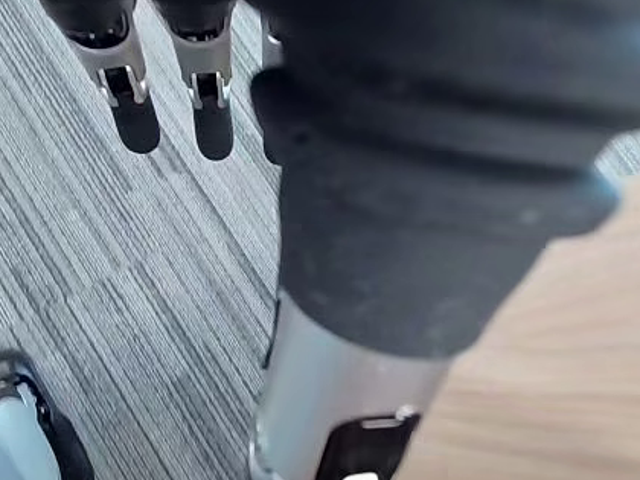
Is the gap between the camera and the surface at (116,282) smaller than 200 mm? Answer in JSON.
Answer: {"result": false}
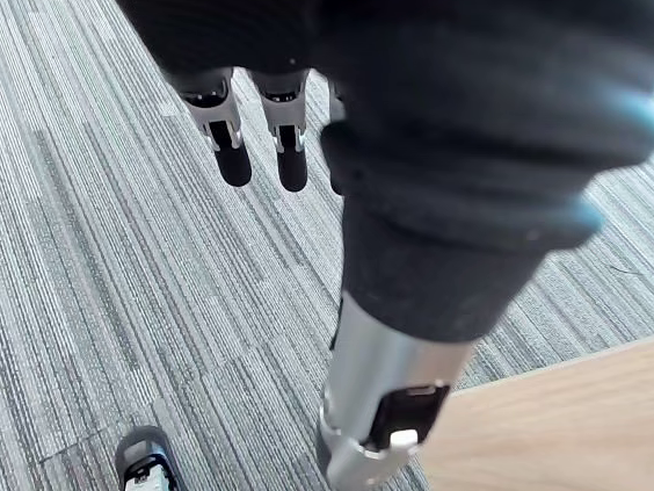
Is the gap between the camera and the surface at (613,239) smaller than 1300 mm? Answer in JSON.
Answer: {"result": true}
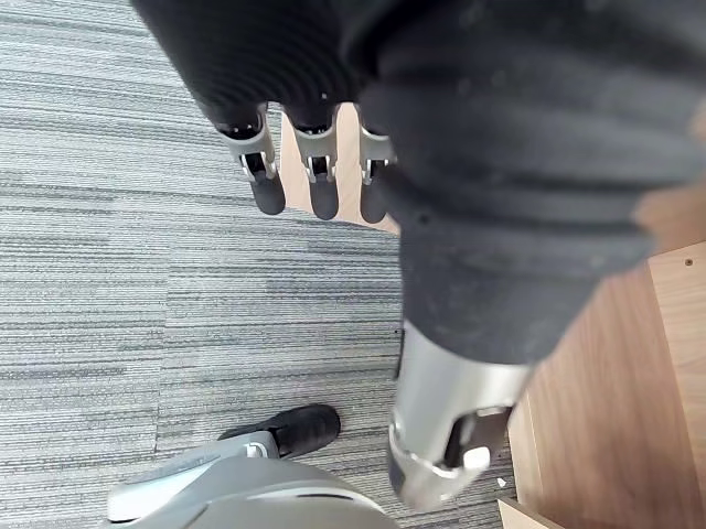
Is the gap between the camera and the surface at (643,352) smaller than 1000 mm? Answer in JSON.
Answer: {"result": true}
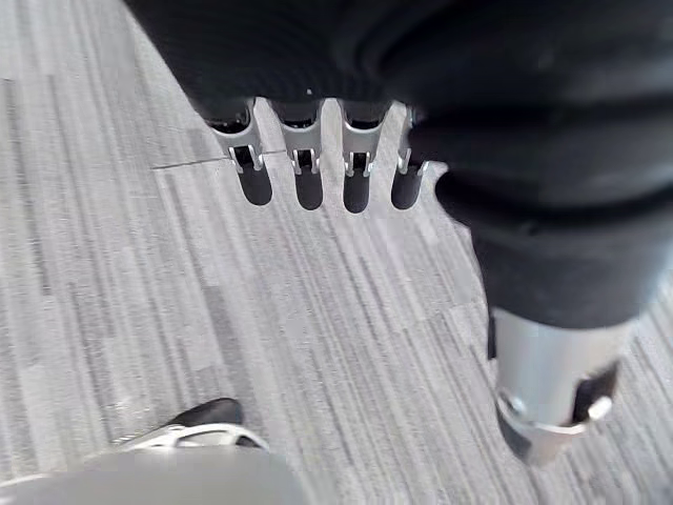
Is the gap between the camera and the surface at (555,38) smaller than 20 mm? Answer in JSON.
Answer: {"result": false}
